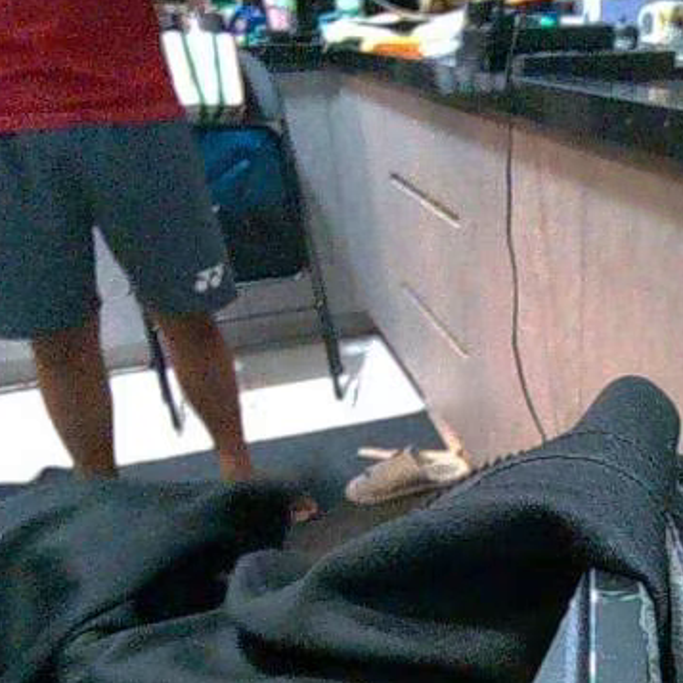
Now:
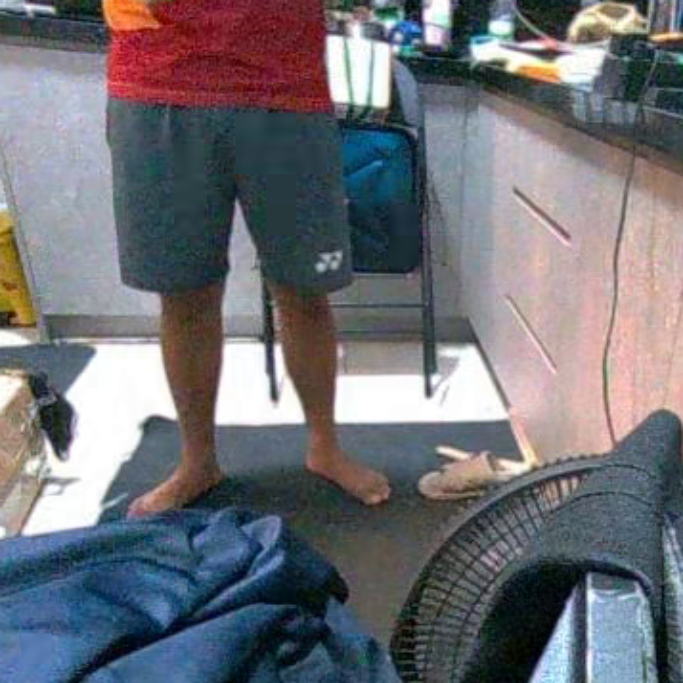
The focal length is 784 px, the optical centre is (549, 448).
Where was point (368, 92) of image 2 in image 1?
[218, 90]
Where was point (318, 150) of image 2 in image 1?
[175, 160]
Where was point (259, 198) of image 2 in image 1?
[119, 220]
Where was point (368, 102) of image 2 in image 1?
[220, 100]
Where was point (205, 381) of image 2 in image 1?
[97, 421]
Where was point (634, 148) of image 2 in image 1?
[508, 119]
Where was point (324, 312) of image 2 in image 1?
[213, 331]
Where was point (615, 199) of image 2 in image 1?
[498, 174]
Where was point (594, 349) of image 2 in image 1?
[501, 329]
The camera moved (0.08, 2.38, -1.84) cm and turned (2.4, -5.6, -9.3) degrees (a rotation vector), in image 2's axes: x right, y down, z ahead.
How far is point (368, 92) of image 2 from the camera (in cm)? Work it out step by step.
In image 1: (218, 90)
Lens distortion: small
Corrected for the turn = (218, 90) rotated by (-2.4, 5.6, 9.3) degrees = (365, 99)
Parallax in y = 99 − 92 = 7 px, too small to triangulate
Estimated depth ≈ 165.7 cm
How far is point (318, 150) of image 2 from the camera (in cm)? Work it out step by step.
In image 1: (175, 160)
Lens distortion: small
Corrected for the turn = (175, 160) rotated by (-2.4, 5.6, 9.3) degrees = (315, 159)
Parallax in y = 159 − 150 = 9 px, too small to triangulate
Estimated depth ≈ 118.6 cm
